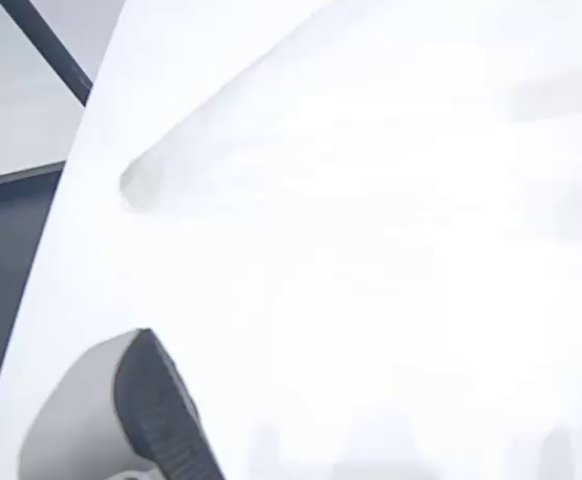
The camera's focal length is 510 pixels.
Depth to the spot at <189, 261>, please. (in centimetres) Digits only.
27.9

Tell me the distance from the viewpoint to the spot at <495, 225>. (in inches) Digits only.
9.0

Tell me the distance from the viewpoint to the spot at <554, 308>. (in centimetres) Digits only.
19.5

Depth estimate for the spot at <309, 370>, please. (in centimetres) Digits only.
21.8

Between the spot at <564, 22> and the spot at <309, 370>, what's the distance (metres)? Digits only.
0.255

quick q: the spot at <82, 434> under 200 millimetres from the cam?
yes

